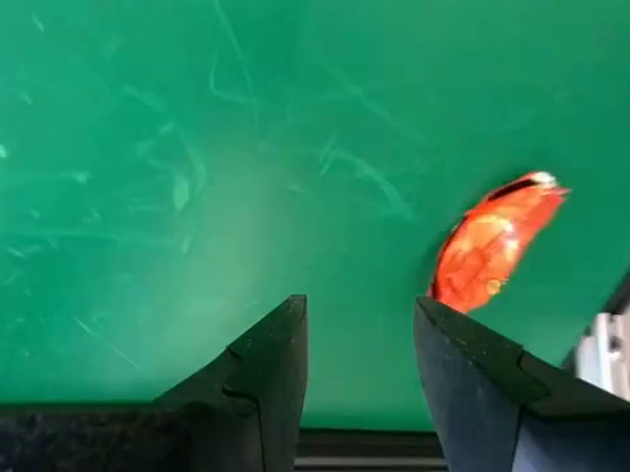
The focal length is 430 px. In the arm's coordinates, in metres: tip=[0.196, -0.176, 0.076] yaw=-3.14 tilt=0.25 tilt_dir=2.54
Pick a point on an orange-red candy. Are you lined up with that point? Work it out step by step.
Orange-red candy: at (494, 241)
Spot straight below the gripper: (308, 195)
Offset right in the image: about 0.078 m
Offset up in the image: about -0.021 m
Image right, in the arm's axes = (cos(yaw), sin(yaw)) = (cos(-3.14), sin(-3.14)) = (-1.000, -0.002)
Image up, in the arm's axes = (-sin(yaw), cos(yaw)) = (0.002, -1.000)
Move = offset right * image right + offset up * image up = 0.078 * (-1.000, -0.002) + (-0.021) * (0.002, -1.000) = (-0.078, 0.021) m
New position = tip + move = (0.196, -0.176) + (-0.078, 0.021) = (0.118, -0.155) m
Length of the move = sqrt((-0.078)^2 + 0.021^2) = 0.081 m
Lined up (within 0.02 m)? 0.081 >= 0.02, so no
